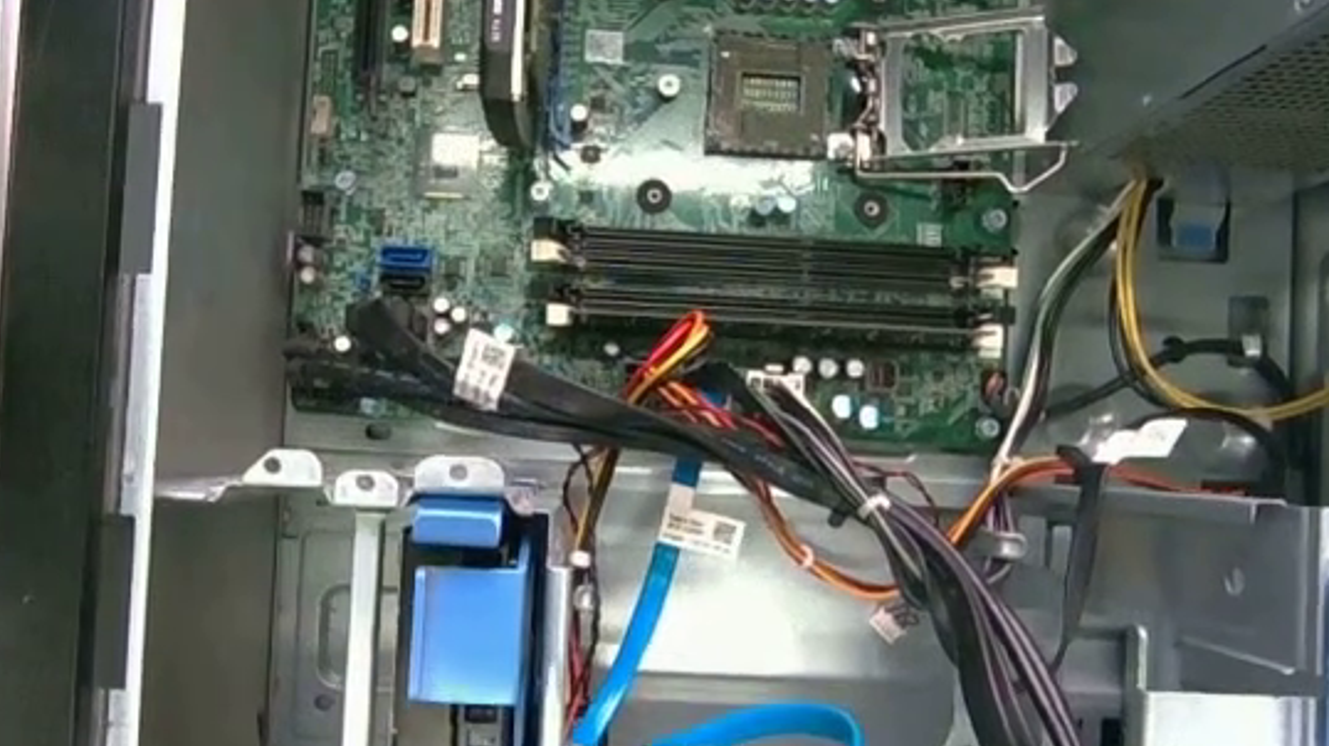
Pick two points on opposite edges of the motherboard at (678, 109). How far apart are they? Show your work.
Real size: about 24.1 cm
Edge pixels: (310, 82), (1036, 137)
Size in pixels = sqrt((1036 - 310)^2 + (137 - 82)^2) = 728 px
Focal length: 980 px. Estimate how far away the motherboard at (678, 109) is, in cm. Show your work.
Depth = focal length * real size / size in pixels = 980 * 24.1 / 728 = 32.4 cm
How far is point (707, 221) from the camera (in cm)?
33.5
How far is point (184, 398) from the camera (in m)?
0.214
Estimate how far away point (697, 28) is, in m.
0.337
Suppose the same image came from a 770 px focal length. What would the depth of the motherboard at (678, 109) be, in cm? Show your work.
Depth = focal length * real size / size in pixels = 770 * 24.1 / 728 = 25.5 cm
